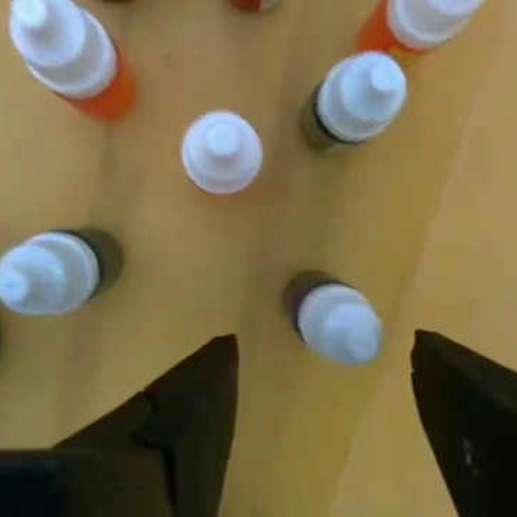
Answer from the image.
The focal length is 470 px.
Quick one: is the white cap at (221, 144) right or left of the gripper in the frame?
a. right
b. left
b
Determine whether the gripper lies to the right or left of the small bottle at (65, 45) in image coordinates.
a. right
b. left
a
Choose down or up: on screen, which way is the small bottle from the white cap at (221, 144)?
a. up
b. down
a
